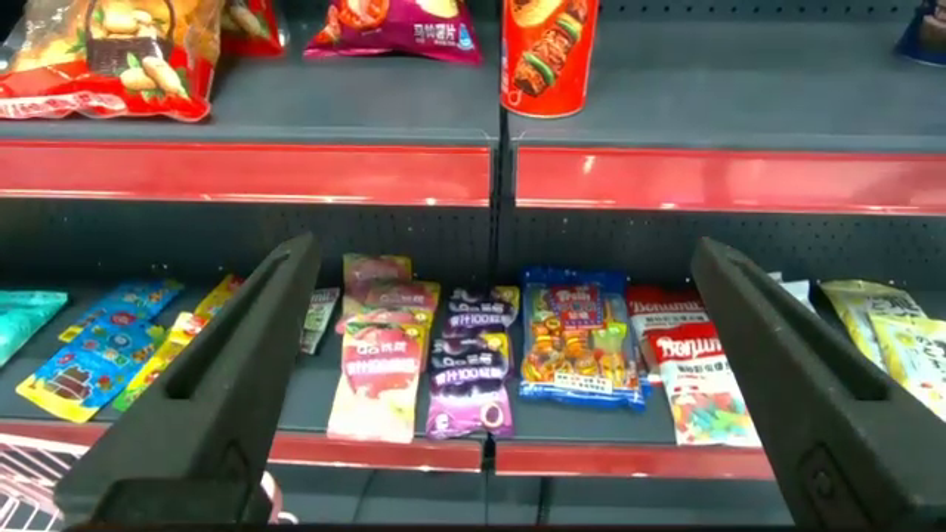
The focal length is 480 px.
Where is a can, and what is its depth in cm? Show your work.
Pixel: (547, 24)
Endpoints: (501, 59), (590, 59)
Span in the image = 590 − 501 = 89 px
True span ≈ 6.3 cm
Distance = focal length × true span / span in the image = 480 × 6.3 / 89 = 34.0 cm
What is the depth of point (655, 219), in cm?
72.8
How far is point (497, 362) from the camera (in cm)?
67.3
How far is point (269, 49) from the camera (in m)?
0.47
